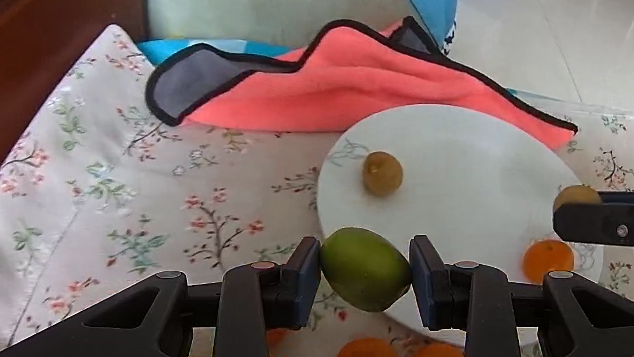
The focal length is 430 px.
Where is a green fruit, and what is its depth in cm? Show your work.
Pixel: (362, 266)
Opposite edges: (331, 235), (395, 300)
Size in pixels = √((395 - 331)² + (300 - 235)²) = 91 px
True size ≈ 3.2 cm
Depth = focal length × true size / size in pixels = 430 × 3.2 / 91 = 15.1 cm
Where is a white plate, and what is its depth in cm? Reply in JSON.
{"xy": [482, 185], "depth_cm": 31.4}
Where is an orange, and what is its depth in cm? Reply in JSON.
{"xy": [546, 255], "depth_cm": 24.4}
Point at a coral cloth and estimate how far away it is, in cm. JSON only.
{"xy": [353, 73], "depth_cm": 33.8}
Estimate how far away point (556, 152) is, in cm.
36.8
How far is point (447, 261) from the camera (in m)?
0.261
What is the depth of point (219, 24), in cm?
41.8
